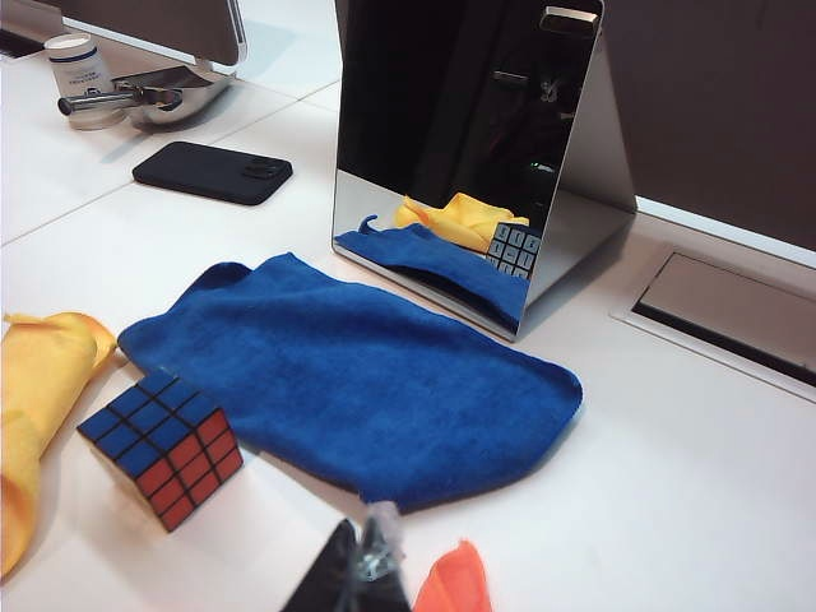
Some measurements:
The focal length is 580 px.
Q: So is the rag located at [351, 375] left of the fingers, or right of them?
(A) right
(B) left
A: B
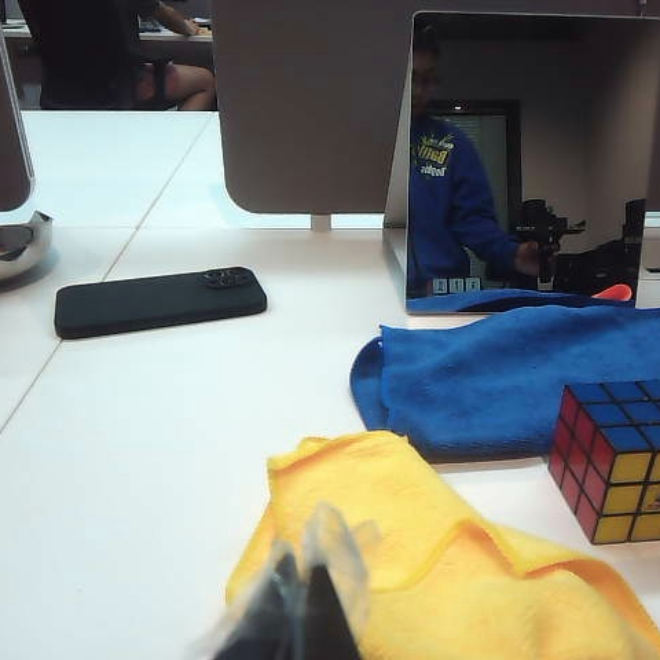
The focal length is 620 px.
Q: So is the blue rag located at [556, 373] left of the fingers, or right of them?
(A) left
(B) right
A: B
